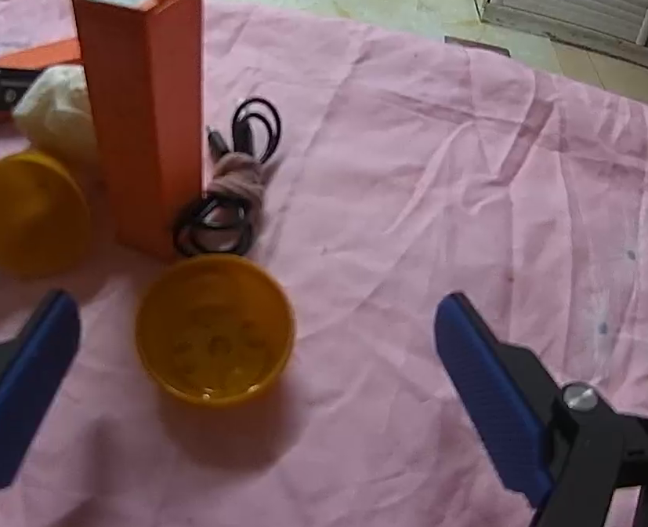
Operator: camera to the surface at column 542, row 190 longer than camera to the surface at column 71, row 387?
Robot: Yes
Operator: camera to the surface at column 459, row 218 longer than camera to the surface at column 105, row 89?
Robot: Yes
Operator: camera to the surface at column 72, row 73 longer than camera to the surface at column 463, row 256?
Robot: No
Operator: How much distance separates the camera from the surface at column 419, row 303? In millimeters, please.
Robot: 156 millimetres
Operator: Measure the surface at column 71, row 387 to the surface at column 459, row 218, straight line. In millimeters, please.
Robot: 144 millimetres
